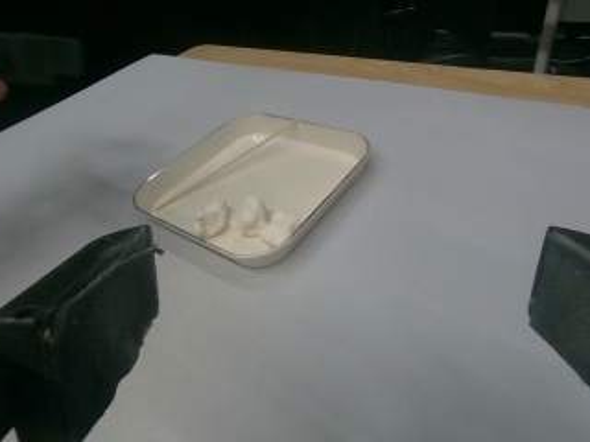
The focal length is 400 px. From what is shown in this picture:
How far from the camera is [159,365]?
0.220 metres

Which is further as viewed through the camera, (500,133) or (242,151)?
(242,151)

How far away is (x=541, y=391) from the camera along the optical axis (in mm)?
173

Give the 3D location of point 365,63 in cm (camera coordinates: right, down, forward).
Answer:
(9.3, -20.6, 52.1)

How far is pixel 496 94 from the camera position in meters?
0.402

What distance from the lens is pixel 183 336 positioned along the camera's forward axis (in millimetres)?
231

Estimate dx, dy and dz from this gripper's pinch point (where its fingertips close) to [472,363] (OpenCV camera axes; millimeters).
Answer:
(74, 61, 76)

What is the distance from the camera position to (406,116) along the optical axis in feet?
1.196

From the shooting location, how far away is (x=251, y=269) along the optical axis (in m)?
0.259

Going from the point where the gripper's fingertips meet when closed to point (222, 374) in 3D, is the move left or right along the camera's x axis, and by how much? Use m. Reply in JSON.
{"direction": "left", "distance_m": 0.048}

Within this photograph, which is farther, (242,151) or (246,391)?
(242,151)

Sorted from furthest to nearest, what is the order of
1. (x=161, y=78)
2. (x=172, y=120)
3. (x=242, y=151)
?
(x=161, y=78), (x=172, y=120), (x=242, y=151)

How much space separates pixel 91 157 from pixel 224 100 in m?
0.156

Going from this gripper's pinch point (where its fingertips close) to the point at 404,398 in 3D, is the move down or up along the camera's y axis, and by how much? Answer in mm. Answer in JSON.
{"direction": "down", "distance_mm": 75}

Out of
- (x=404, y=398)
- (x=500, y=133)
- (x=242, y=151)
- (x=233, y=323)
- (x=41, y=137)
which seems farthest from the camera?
(x=41, y=137)

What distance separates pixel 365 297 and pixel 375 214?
70 millimetres

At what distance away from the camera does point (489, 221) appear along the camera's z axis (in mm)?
251

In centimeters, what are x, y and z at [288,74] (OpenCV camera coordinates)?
(-0.8, -17.9, 48.8)

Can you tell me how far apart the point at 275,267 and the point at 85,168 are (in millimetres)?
260

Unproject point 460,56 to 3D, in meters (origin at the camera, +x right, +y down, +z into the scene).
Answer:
(0.783, -0.783, 1.877)

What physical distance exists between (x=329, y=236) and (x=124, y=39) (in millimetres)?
1016

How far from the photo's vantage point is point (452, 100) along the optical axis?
0.371 metres

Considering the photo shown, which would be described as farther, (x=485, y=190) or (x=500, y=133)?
(x=500, y=133)

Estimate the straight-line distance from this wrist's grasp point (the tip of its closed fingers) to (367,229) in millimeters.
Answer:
159

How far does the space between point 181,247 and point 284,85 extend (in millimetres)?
259

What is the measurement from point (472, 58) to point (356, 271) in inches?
75.82

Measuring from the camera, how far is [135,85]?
555 millimetres
